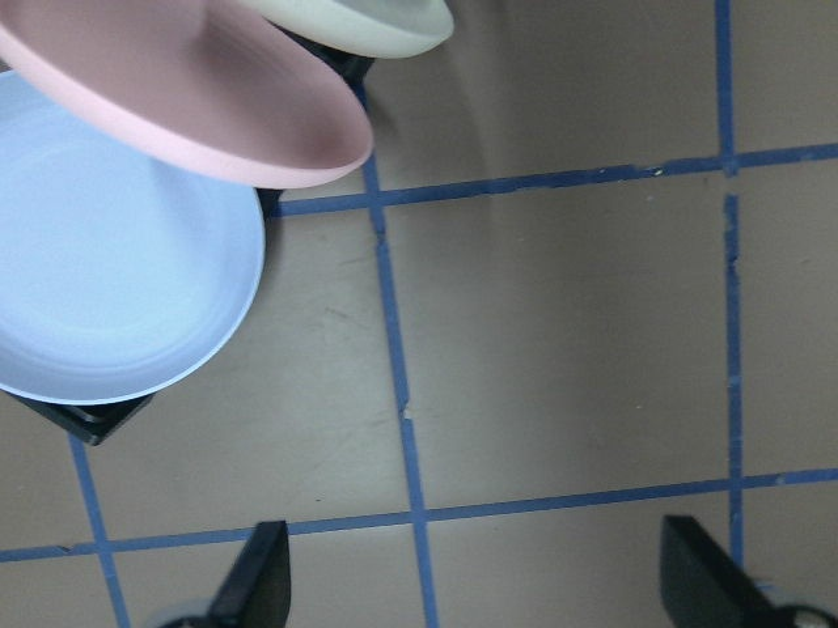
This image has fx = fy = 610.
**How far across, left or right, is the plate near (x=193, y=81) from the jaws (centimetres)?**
left: 11.6 centimeters

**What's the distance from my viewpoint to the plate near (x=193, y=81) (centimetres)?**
27.0 centimeters

